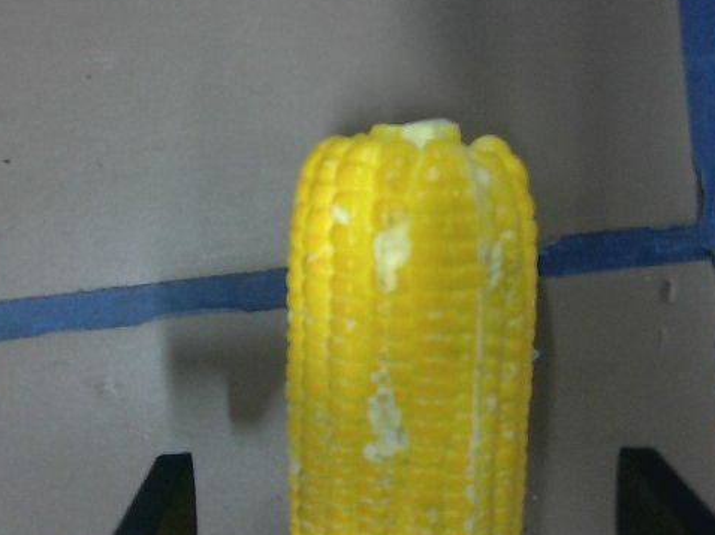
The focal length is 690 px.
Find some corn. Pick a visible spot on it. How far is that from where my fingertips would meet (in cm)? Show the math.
Where the fingertips would meet: pixel (400, 468), depth ≈ 16.0 cm
Corn: pixel (410, 277), depth ≈ 12.5 cm
Forward = object depth - fingertip depth = 12.5 - 16.0 = -3.5 cm
Right of the fingertips ≈ -0.1 cm
Down from the fingertips ≈ -4.7 cm
Total distance = √(forward² + right² + down²) = √((-3.5)² + (-0.1)² + (-4.7)²) = 5.9 cm
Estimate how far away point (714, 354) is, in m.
0.173
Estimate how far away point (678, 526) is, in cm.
11.8
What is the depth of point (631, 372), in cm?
17.4
